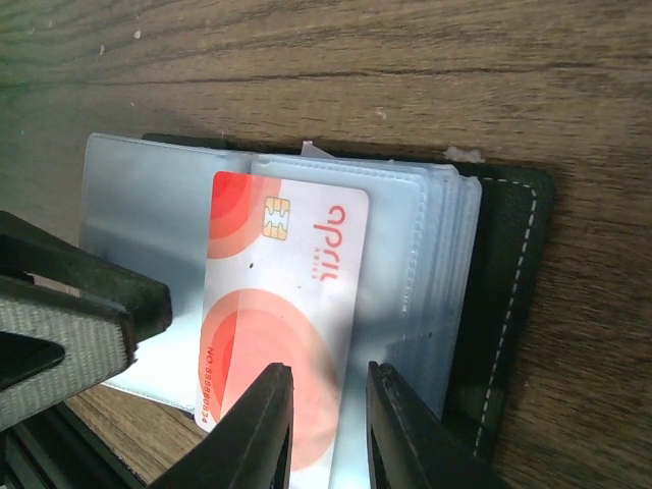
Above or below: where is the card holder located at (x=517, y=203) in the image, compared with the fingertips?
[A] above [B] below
[A] above
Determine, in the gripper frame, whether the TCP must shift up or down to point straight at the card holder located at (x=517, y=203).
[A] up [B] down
[A] up
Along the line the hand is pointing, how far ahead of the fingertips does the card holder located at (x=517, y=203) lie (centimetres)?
0.8 cm
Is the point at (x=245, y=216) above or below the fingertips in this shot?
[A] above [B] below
[A] above
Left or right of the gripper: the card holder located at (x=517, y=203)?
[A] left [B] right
[B] right
